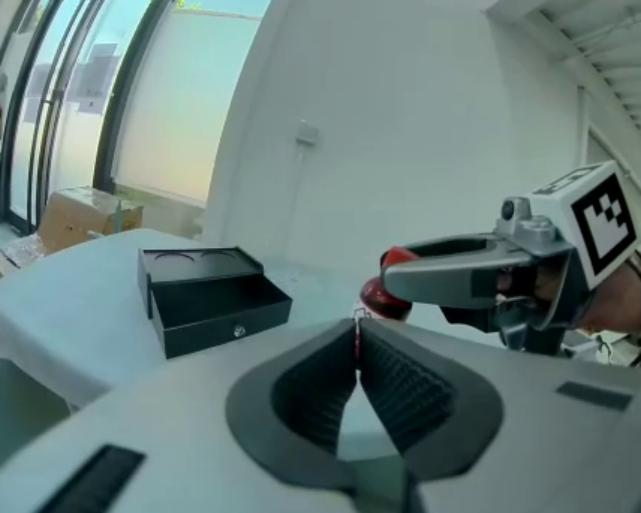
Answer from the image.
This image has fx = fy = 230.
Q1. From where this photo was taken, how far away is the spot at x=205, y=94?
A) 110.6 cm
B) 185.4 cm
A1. A

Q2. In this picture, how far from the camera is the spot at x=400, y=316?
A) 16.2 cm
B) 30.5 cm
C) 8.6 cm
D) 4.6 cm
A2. A

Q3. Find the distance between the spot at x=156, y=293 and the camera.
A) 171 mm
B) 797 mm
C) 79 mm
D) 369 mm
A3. D

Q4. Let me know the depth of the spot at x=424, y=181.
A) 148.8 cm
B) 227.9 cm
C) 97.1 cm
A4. C

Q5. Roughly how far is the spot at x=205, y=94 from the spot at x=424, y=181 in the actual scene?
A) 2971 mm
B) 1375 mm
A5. B

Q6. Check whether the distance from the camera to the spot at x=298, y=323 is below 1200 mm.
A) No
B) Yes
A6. B

